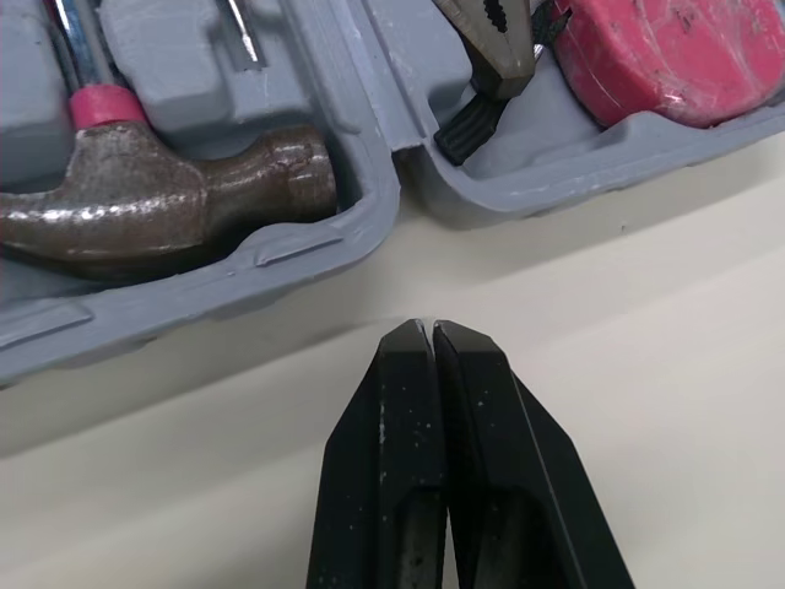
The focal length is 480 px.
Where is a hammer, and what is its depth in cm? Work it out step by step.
Position in the image: (137, 214)
Opposite edges: (76, 138), (336, 197)
Span in the image = sqrt((336 - 76)**2 + (197 - 138)**2) = 267 px
Physical span ~ 4.6 cm
Distance from the camera = focal length * physical span / span in the image = 480 * 4.6 / 267 = 8.3 cm
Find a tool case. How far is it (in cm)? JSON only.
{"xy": [369, 70], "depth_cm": 9.7}
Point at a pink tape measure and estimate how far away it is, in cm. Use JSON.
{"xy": [696, 61], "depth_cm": 11.4}
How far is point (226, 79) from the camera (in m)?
0.094
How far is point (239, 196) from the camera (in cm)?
8.7
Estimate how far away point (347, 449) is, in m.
0.064
